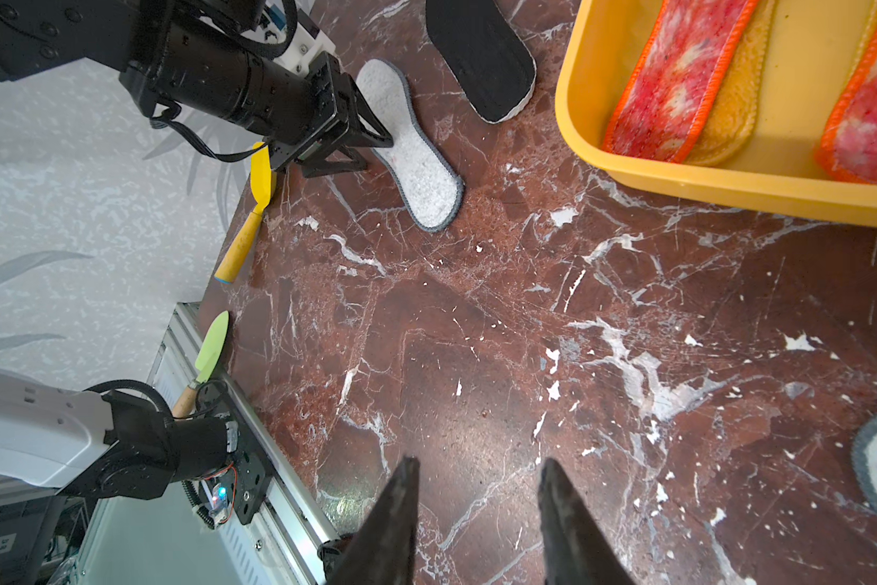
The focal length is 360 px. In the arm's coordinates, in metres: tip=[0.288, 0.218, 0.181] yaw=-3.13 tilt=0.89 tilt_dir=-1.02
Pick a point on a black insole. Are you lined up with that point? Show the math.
Black insole: at (488, 58)
Spot straight below the gripper: (616, 415)
Offset right in the picture ~ -0.085 m
Offset up in the picture ~ 0.295 m
Picture right, in the arm's axes = (cos(yaw), sin(yaw)) = (cos(-3.13), sin(-3.13)) = (-1.000, -0.012)
Picture up, in the arm's axes = (-sin(yaw), cos(yaw)) = (0.012, -1.000)
Move = offset right * picture right + offset up * picture up = -0.085 * (-1.000, -0.012) + 0.295 * (0.012, -1.000) = (0.089, -0.294) m
Target = tip + move = (0.288, 0.218) + (0.089, -0.294) = (0.377, -0.076) m
Distance to move = sqrt(0.089**2 + (-0.294)**2) = 0.307 m
Lined up (within 0.02 m)? 0.307 >= 0.02, so no
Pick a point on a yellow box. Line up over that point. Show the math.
Yellow box: at (774, 179)
Spot straight below the gripper: (616, 415)
Offset right in the picture ~ 0.089 m
Offset up in the picture ~ 0.100 m
Picture right, in the arm's axes = (cos(yaw), sin(yaw)) = (cos(-3.13), sin(-3.13)) = (-1.000, -0.012)
Picture up, in the arm's axes = (-sin(yaw), cos(yaw)) = (0.012, -1.000)
Move = offset right * picture right + offset up * picture up = 0.089 * (-1.000, -0.012) + 0.100 * (0.012, -1.000) = (-0.088, -0.101) m
Target = tip + move = (0.288, 0.218) + (-0.088, -0.101) = (0.200, 0.117) m
Distance to move = sqrt((-0.088)**2 + (-0.101)**2) = 0.134 m
Already lined up (within 0.02 m)? 0.134 >= 0.02, so no
